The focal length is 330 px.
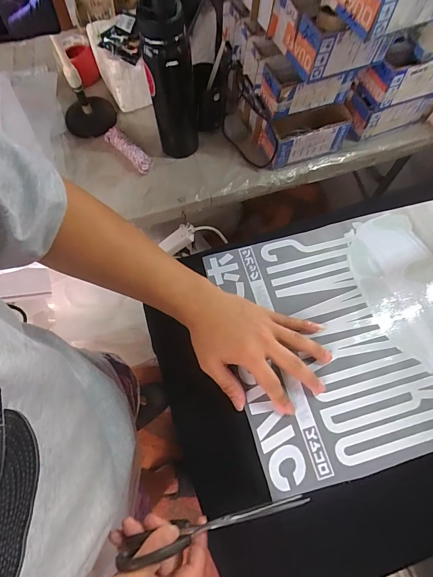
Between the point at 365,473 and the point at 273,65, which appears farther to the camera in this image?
the point at 273,65

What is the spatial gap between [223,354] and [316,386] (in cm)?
11.6

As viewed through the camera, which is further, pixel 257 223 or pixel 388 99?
pixel 257 223

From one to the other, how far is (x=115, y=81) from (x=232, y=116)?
0.830 ft

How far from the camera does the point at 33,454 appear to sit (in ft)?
0.789

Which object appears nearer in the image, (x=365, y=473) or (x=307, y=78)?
(x=365, y=473)

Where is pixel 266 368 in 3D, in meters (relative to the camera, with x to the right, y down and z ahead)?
(0.055, 0.087, 0.360)

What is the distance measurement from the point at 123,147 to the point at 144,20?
0.236 m

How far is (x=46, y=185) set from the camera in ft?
0.939

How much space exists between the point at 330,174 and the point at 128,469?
662 mm

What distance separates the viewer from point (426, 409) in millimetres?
378

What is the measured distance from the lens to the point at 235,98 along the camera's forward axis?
0.720 m

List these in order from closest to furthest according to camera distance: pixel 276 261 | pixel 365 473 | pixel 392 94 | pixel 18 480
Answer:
pixel 18 480 < pixel 365 473 < pixel 276 261 < pixel 392 94

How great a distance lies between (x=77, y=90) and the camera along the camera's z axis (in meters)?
0.658

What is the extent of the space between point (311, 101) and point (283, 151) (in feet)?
0.317

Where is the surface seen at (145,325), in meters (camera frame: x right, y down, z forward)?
(-0.167, 0.087, 0.771)

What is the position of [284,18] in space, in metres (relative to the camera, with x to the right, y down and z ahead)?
(0.111, -0.441, 0.538)

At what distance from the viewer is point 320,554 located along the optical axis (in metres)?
0.325

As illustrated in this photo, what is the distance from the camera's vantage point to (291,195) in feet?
2.431

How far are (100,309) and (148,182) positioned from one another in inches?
15.24

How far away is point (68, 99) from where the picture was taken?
756mm

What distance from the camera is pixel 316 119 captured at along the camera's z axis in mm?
659

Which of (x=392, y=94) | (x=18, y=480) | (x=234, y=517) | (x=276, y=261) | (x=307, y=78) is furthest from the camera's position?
(x=392, y=94)
